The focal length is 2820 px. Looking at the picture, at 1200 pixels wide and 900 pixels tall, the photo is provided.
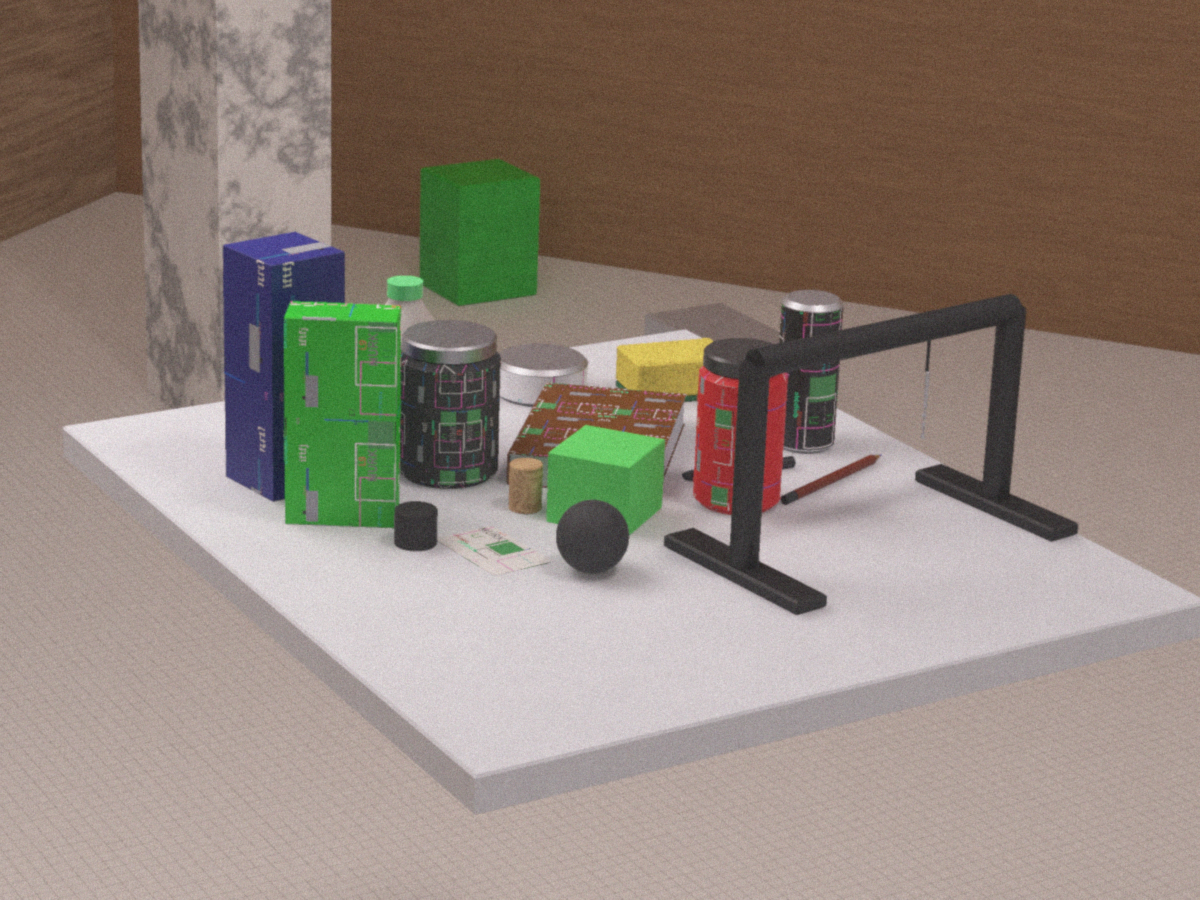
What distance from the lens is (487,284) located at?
18.111ft

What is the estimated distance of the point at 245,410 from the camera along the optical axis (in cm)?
229.2

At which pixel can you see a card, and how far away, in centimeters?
(493, 550), 220.7 centimeters

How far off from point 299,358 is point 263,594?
198 millimetres

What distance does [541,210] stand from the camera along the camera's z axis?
581.8 centimetres

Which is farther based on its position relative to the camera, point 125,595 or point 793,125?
point 793,125

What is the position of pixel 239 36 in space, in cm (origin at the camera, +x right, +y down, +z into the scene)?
(-57.5, -65.9, 450.4)

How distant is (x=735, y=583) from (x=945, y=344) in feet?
10.780

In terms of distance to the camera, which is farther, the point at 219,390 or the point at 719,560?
the point at 219,390

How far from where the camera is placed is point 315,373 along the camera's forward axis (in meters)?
2.200

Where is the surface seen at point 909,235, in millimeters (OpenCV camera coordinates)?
(606, -420, 5527)

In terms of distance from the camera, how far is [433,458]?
7.596 ft

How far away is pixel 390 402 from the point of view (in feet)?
7.242

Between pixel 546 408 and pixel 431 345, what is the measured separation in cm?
18.1

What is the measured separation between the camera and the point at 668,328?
186.60 inches

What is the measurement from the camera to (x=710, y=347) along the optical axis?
2.281m

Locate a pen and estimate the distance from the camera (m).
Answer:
[829,479], 2.361 m

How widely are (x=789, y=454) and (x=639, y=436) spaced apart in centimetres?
19.7

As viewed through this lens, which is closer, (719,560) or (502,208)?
(719,560)
